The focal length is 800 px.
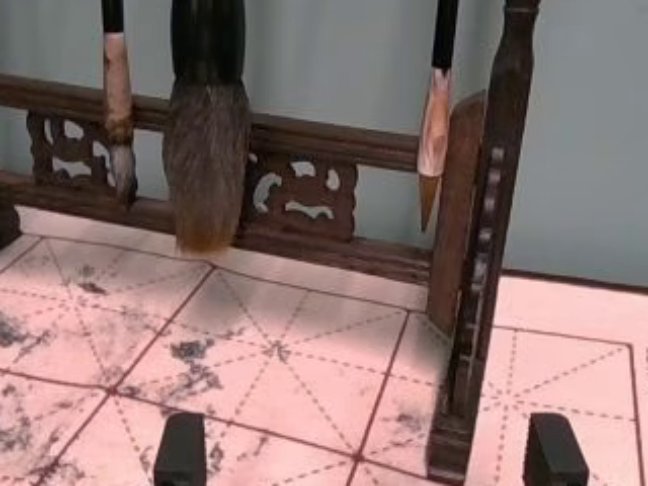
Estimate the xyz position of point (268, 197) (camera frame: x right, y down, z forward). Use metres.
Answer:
(-0.022, -0.018, 0.315)

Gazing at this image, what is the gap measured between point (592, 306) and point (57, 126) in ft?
0.837

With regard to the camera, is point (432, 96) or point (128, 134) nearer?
point (432, 96)

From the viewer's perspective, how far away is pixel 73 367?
13.11 inches

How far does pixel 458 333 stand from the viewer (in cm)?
28.4

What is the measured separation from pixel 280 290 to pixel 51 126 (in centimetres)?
12.9

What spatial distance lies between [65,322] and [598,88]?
0.878ft

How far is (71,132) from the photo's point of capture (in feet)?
1.129

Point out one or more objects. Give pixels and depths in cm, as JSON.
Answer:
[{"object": "brush rack", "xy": [474, 288], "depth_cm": 27.9}]

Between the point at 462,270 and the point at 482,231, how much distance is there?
20mm

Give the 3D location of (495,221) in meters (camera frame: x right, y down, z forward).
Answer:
(0.059, -0.008, 0.273)

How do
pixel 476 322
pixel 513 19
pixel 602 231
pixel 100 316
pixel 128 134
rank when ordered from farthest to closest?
pixel 602 231
pixel 100 316
pixel 128 134
pixel 476 322
pixel 513 19

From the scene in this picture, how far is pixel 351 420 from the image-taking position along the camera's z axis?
0.312 m

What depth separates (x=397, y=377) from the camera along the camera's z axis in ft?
1.096

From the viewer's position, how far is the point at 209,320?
36.3 cm

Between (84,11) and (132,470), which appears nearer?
(132,470)

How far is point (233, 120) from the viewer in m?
0.275

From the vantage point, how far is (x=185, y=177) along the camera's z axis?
0.931ft
